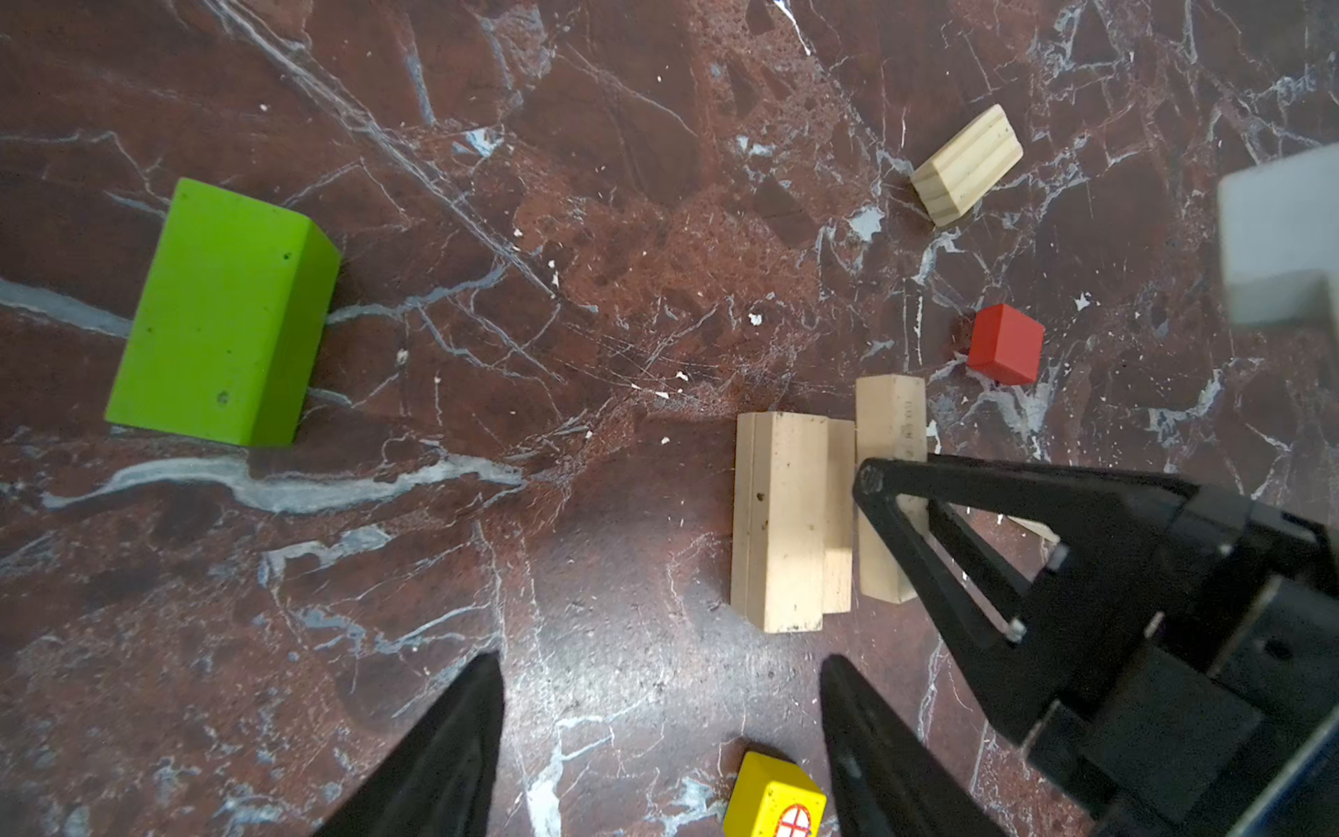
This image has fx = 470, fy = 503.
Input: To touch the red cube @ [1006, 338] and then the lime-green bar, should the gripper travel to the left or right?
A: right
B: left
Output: B
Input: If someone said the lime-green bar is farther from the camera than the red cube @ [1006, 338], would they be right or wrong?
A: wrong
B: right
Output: A
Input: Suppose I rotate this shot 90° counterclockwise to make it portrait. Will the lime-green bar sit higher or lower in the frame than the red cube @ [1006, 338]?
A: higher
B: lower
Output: B
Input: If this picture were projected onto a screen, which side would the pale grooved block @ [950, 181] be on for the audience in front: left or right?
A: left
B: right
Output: B
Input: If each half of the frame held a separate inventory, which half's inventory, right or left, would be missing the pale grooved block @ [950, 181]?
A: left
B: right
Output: A
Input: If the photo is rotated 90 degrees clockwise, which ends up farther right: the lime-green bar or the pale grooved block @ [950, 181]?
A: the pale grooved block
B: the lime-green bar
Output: A
